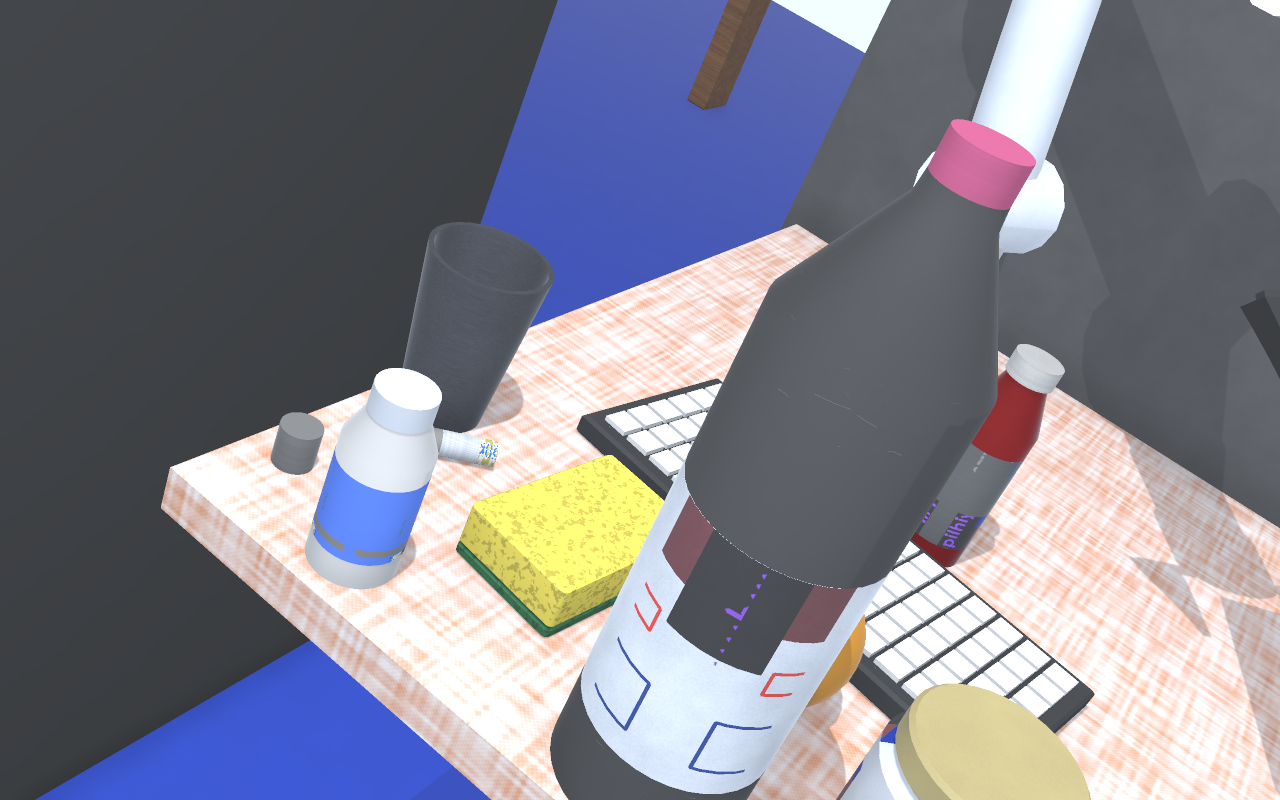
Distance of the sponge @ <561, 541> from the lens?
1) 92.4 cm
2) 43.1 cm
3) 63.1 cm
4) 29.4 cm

3) 63.1 cm

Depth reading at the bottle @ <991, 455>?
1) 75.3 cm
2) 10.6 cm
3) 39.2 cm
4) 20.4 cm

1) 75.3 cm

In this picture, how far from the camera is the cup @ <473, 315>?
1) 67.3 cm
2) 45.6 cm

1) 67.3 cm

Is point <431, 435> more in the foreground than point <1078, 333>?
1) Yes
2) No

1) Yes

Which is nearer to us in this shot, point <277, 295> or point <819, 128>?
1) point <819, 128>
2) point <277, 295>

2) point <277, 295>

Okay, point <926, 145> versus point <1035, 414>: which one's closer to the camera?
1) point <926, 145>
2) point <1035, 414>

2) point <1035, 414>

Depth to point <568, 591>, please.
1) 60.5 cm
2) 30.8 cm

1) 60.5 cm

